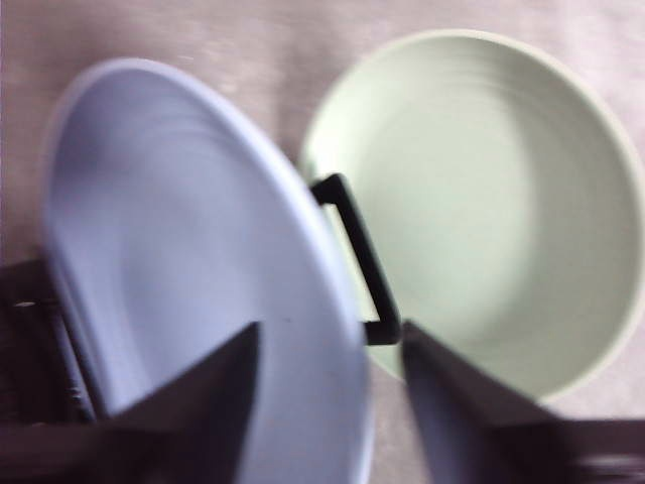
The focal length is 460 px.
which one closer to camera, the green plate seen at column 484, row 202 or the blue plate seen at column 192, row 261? The blue plate.
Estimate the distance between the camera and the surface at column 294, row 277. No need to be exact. Roughly 6 inches.
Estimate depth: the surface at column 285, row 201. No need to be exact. Roughly 5 inches.
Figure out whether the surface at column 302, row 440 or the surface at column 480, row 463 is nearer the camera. The surface at column 480, row 463.
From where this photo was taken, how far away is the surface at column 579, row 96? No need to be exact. Roughly 8 inches.
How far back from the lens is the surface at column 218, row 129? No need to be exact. Roughly 6 inches.
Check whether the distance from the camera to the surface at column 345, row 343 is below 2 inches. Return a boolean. False
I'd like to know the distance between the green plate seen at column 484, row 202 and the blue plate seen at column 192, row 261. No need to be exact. Roughly 6 inches.
